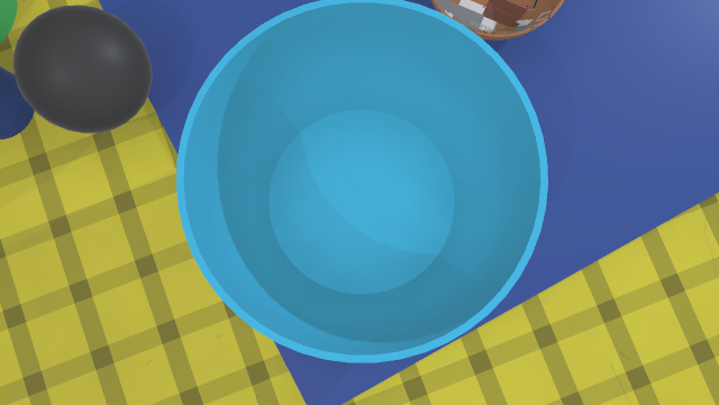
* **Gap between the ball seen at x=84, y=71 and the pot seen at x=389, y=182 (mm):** 58
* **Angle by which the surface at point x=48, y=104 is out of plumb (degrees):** 39
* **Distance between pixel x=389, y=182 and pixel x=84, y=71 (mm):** 167
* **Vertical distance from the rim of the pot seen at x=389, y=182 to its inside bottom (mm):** 93
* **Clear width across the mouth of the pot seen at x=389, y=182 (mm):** 146
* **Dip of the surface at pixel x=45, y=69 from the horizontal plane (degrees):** 21
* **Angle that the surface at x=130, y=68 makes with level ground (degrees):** 66
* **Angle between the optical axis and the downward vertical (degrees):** 7
